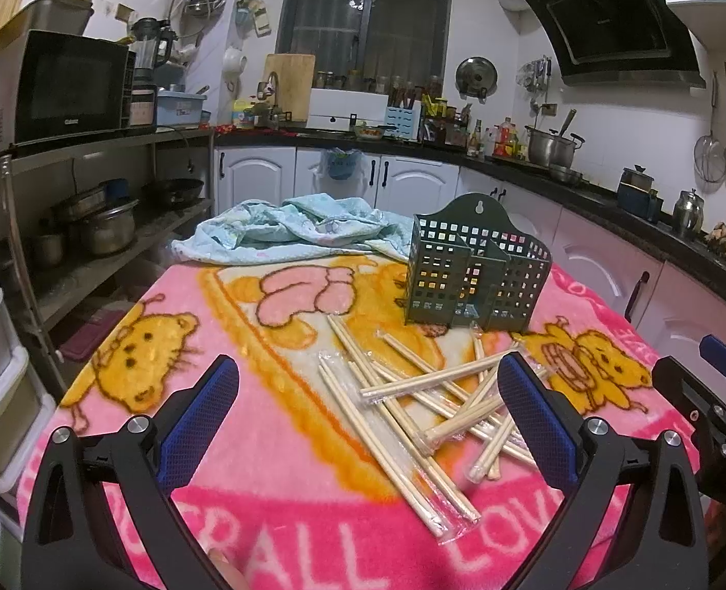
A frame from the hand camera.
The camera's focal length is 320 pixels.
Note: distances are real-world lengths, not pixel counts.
Operator: need distance pixel [96, 301] to pixel [438, 370]
Roughly is fine.
Robot: about 1010 millimetres
Operator: Tell me how far into the scene pixel [608, 172] sits, measured from the camera. Roughly is fine.
Robot: about 1038 millimetres
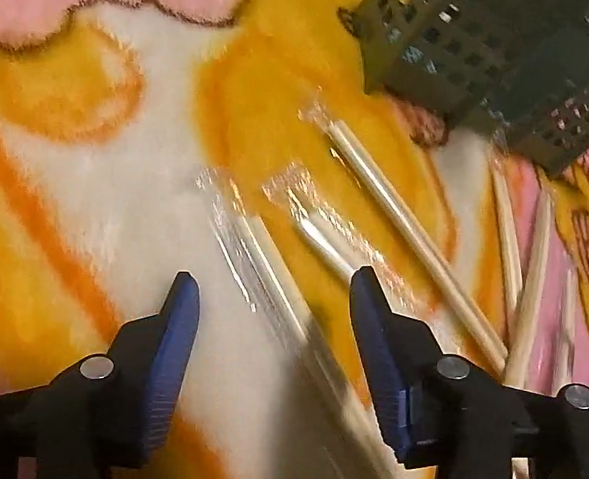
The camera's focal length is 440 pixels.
Operator: need distance pixel [66, 73] to pixel [429, 62]
Roughly is fine.
Robot: about 160 millimetres
Operator: Tell me how far into the scene pixel [34, 448] sits, measured from the camera. Roughly is fine.
Robot: about 65 millimetres
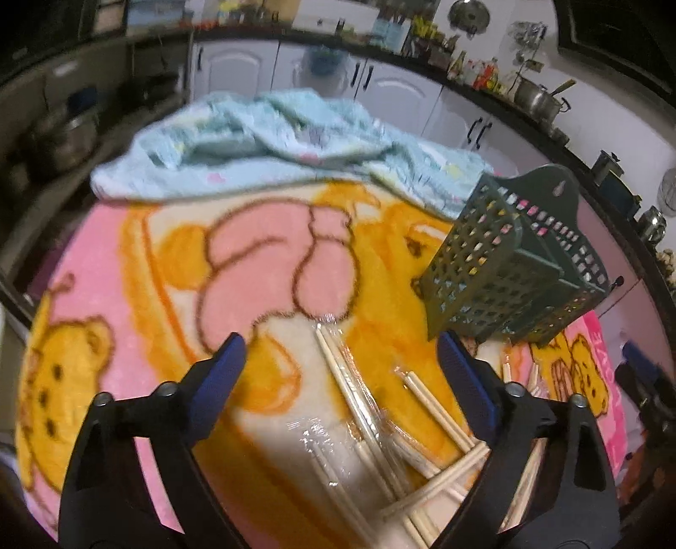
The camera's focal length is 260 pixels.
Operator: need distance pixel [302, 204] to pixel [306, 485]
Roughly is fine.
Robot: about 255 millimetres
Operator: Tell me how far into the scene pixel [174, 200] sits, measured from the camera. Roughly is fine.
Robot: about 230 millimetres
